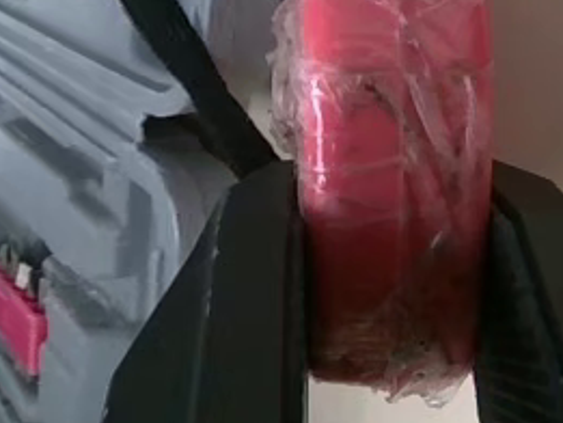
- Can you tell how far the pink tape measure at (395, 89) is from the camera?
- Approx. 7.4 centimeters
- Camera distance of the spot at (507, 232)?
- Approx. 7.5 centimeters
- Say the depth of the spot at (417, 322).
- Approx. 7.9 centimeters
- So how far away from us is the spot at (311, 145) in this picture?
- Approx. 7.6 centimeters
- Estimate the distance between the camera and the spot at (456, 307).
- Approx. 7.9 centimeters
- If I'm looking through this camera, how far away is the spot at (421, 124)?
- Approx. 7.5 centimeters
- Which of these is closer to the viewer: the spot at (141, 273) or the spot at (182, 156)?
- The spot at (182, 156)
